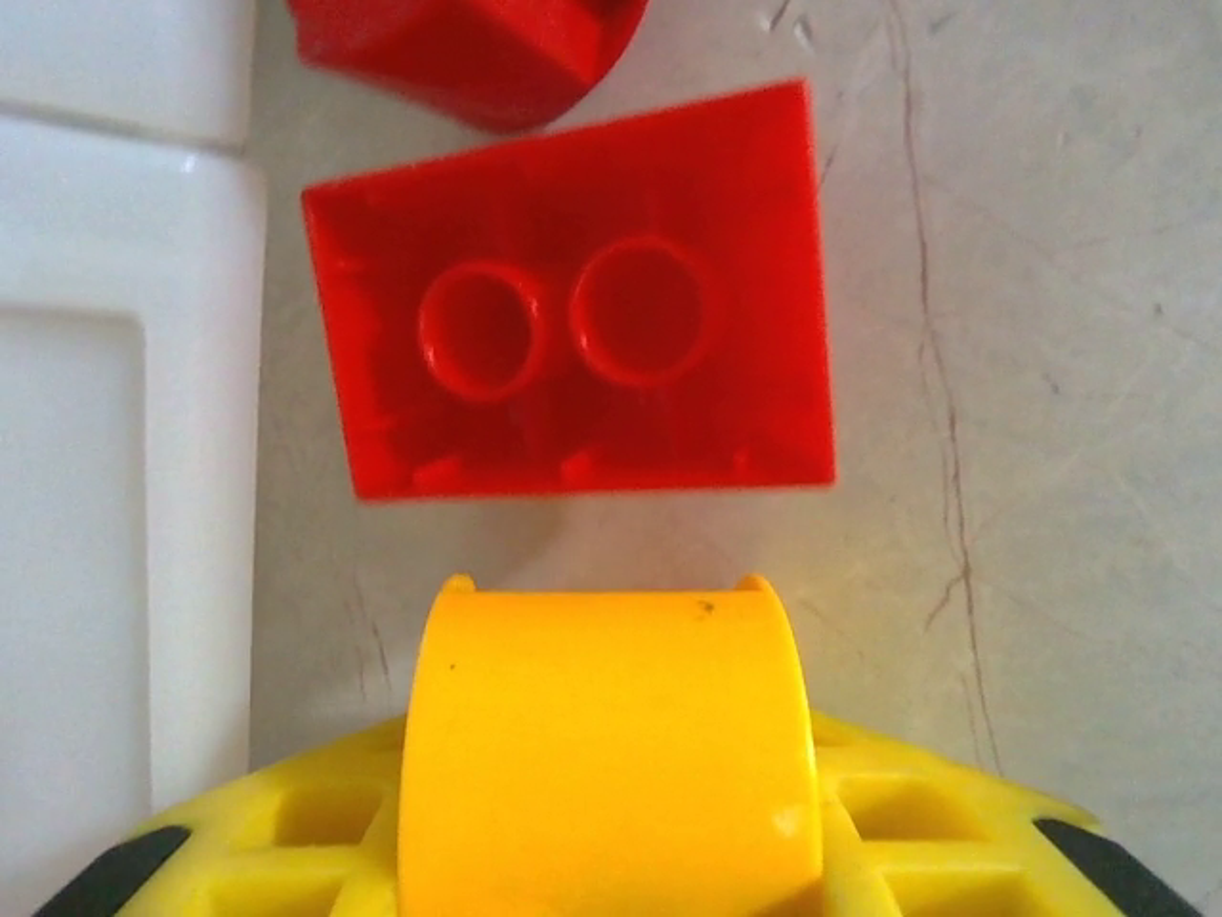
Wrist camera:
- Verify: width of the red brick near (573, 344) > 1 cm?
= yep
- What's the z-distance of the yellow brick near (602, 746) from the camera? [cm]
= 5.7
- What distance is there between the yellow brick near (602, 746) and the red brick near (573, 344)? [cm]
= 3.5
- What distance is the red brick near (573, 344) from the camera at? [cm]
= 6.9
